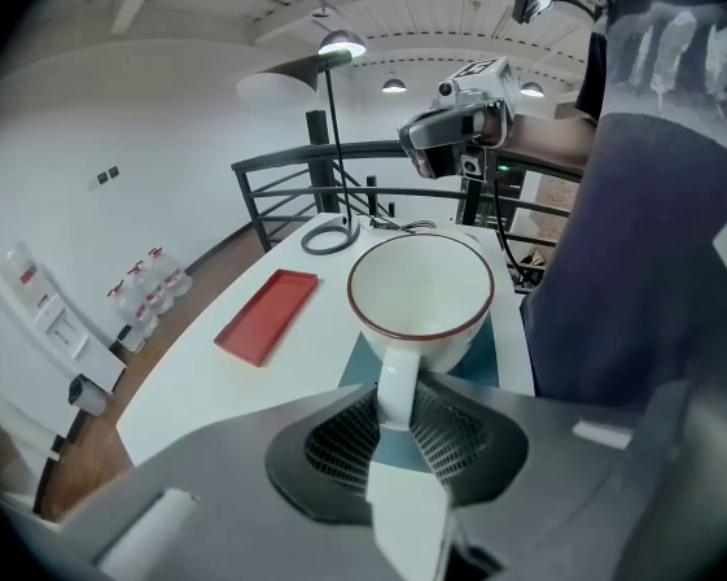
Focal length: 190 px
how far the surface at column 287, row 319 from the surface at column 293, row 311
about 0.019 m
For this image, determine the depth of the surface at column 432, row 126.
about 0.142 m
Which is nearer to the camera, would you say: the surface at column 417, row 158 or the surface at column 480, row 186?
the surface at column 417, row 158
